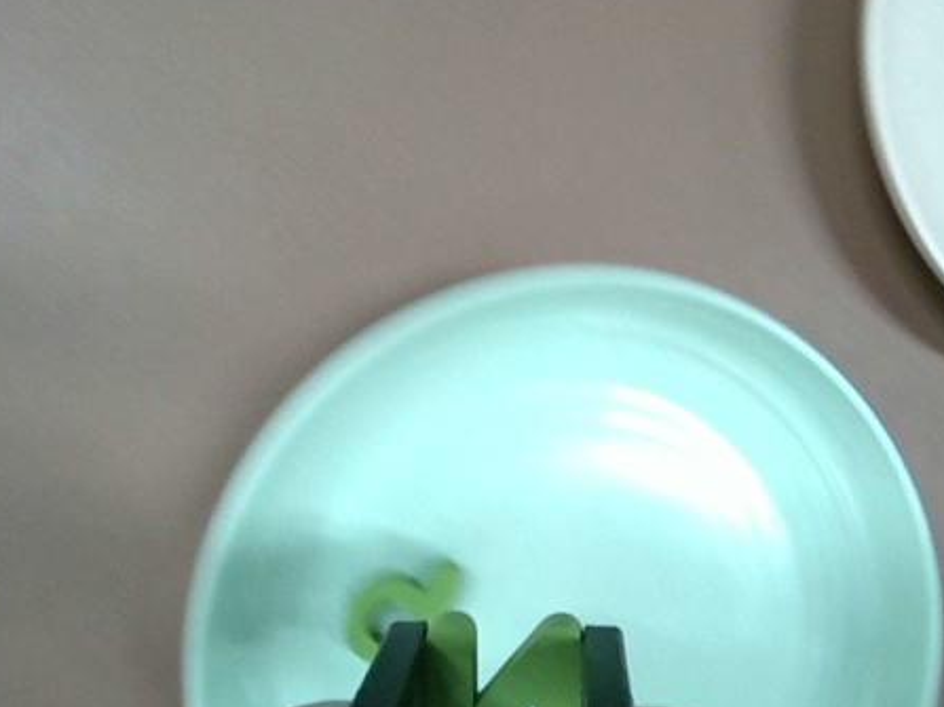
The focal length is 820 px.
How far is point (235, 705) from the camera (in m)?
0.20
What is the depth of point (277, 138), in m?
0.22
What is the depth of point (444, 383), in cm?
21.3
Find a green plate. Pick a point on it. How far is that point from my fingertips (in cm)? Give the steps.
Where the fingertips would meet: pixel (504, 695), depth ≈ 16.4 cm
Green plate: pixel (621, 450), depth ≈ 23.2 cm
Forward = object depth - fingertip depth = 23.2 - 16.4 = 6.8 cm
Right of the fingertips ≈ 2.9 cm
Down from the fingertips ≈ -4.4 cm
Total distance = sqrt(forward^2 + right^2 + down^2) = sqrt(6.8^2 + 2.9^2 + (-4.4)^2) = 8.6 cm
